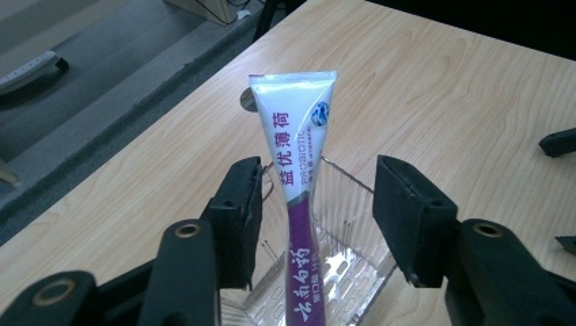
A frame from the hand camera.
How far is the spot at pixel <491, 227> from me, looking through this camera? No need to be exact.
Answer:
I'd estimate 3 inches.
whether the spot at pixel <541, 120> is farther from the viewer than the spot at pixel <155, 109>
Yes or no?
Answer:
No.
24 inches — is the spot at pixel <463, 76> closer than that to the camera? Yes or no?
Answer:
Yes.
